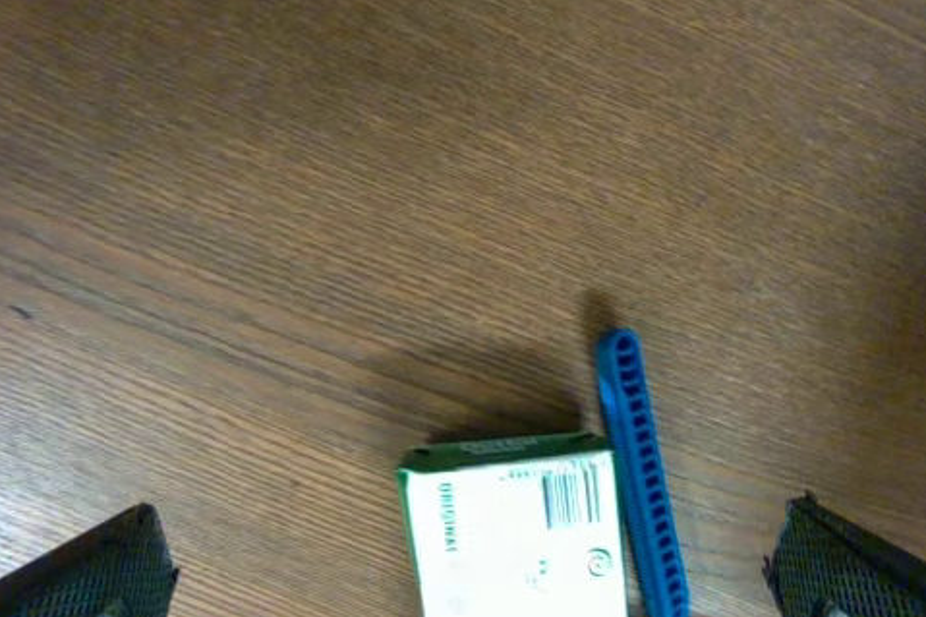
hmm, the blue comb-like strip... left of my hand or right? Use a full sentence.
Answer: Measured against the claw, the blue comb-like strip lies right.
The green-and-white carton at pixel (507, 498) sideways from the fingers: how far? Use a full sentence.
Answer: The side-to-side move that centers the gripper on the green-and-white carton is 0.3 inches to the right.
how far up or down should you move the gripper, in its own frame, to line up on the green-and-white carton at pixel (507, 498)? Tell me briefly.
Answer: Move the gripper 1.4 inches down.
